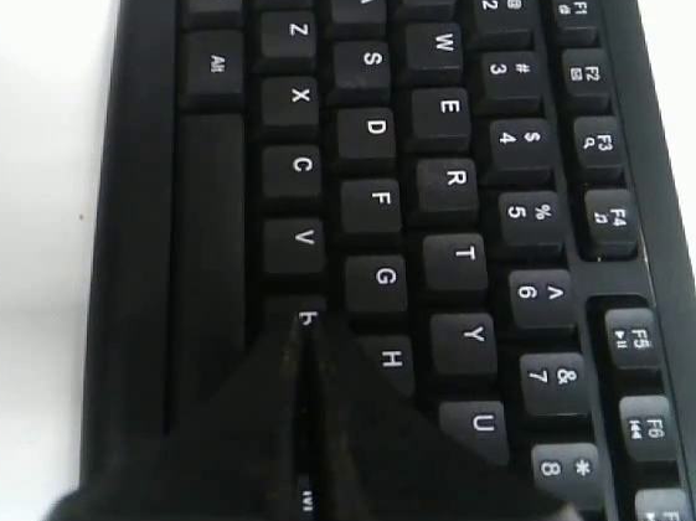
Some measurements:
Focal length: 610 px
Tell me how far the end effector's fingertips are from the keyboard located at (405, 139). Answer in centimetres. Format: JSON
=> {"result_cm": 6.8}
